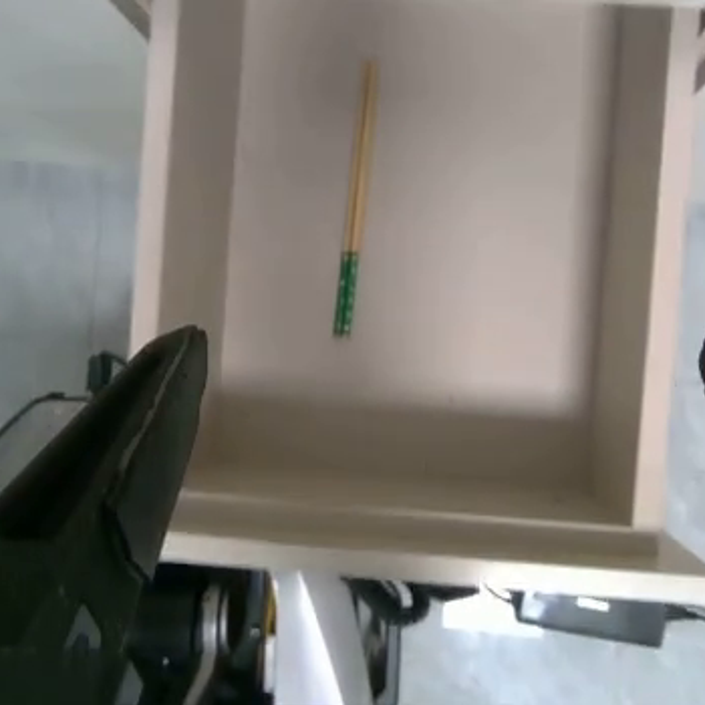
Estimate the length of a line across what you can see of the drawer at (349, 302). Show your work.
Real size ≈ 36.6 cm
Endpoints: (133, 302), (677, 302)
Size in pixels = 677 - 133 = 544 px
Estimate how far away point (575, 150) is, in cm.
59.2
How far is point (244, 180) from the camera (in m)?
0.584
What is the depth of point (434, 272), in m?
0.597
